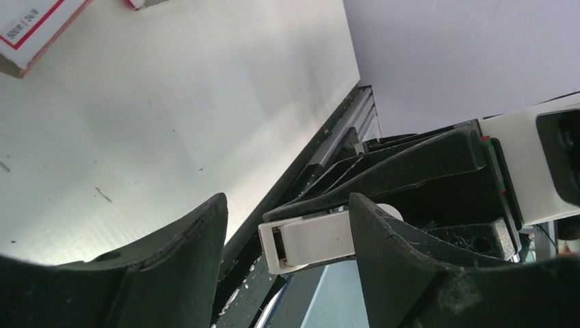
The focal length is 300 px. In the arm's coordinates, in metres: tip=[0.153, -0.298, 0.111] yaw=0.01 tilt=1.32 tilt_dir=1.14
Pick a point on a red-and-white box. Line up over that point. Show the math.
Red-and-white box: pixel (35, 20)
Spot straight below the gripper: (155, 206)
Offset right in the image ≈ -0.084 m
Offset up in the image ≈ 0.082 m
Image right, in the arm's axes = (cos(yaw), sin(yaw)) = (cos(0.01), sin(0.01)) = (1.000, 0.010)
Image up, in the arm's axes = (-sin(yaw), cos(yaw)) = (-0.010, 1.000)
Move = offset right × image right + offset up × image up = -0.084 × (1.000, 0.010) + 0.082 × (-0.010, 1.000) = (-0.085, 0.081) m
New position = tip + move = (0.153, -0.298) + (-0.085, 0.081) = (0.068, -0.217) m
Distance to move = √((-0.085)² + 0.081²) = 0.117 m
Lined up before moving (within 0.02 m)? 0.117 ≥ 0.02, so no
